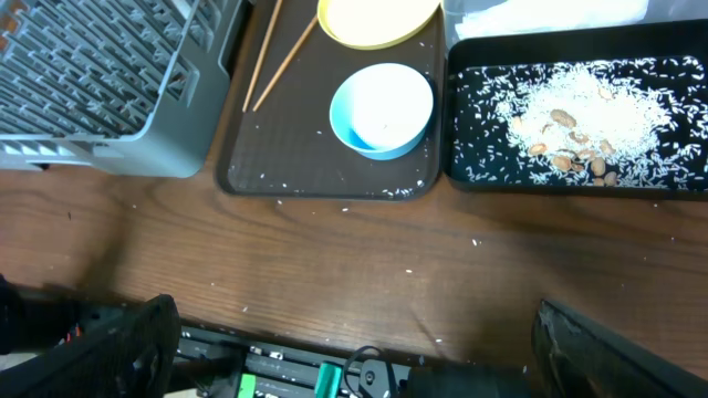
How far in front of the tool tip does the light blue bowl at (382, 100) sit along the gripper's pointing direction, ignoring sideways offset? Use centimetres. Approximately 38.8 cm
sideways move needed to align with the light blue bowl? Use centimetres. Right 3.7 cm
